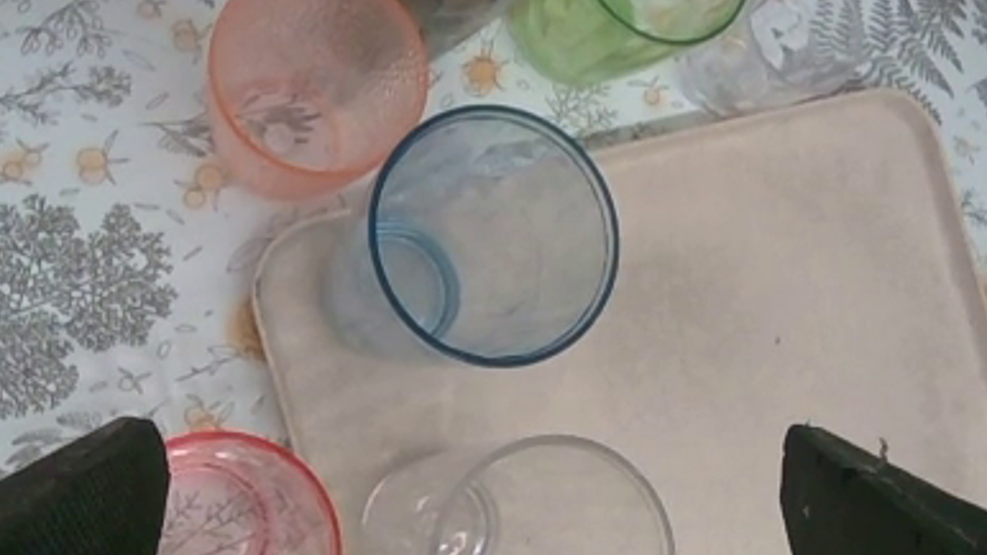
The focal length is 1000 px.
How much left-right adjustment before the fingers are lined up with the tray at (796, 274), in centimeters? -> 16.8 right
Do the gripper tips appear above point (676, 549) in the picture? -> yes
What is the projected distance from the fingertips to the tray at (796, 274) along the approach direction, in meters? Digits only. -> 0.269
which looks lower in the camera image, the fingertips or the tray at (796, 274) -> the fingertips
